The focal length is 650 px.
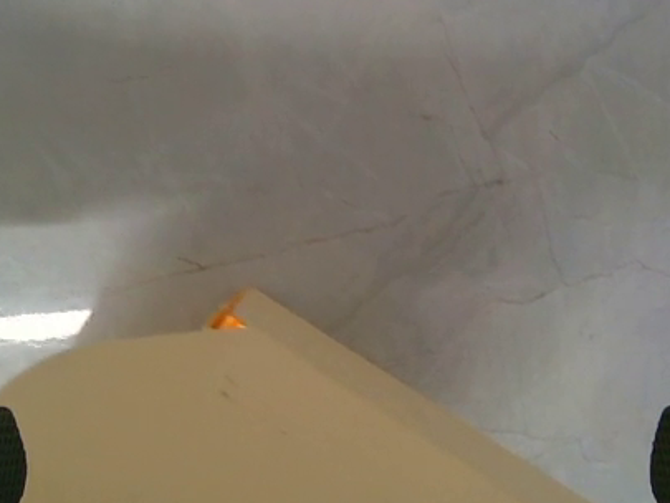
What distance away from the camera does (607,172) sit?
0.733 ft

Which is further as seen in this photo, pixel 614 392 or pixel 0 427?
pixel 614 392

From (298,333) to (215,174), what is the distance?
2.28 inches

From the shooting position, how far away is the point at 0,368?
0.16 meters

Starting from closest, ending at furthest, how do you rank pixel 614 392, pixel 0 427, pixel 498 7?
pixel 0 427, pixel 498 7, pixel 614 392

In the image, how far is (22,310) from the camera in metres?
0.16

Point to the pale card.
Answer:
(272, 475)

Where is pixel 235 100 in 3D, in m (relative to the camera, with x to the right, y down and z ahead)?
(-0.024, -0.037, 0.157)

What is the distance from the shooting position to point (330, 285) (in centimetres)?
19.5

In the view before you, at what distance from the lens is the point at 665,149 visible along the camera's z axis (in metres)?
0.23

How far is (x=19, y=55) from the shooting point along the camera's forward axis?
0.438ft

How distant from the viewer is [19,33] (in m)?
0.13

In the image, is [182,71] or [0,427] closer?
[0,427]

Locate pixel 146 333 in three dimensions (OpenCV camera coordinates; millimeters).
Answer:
(-51, 22, 177)

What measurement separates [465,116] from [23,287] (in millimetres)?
127

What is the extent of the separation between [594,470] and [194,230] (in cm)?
23.2

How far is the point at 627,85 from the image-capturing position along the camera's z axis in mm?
209

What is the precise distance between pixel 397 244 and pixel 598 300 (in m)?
0.10
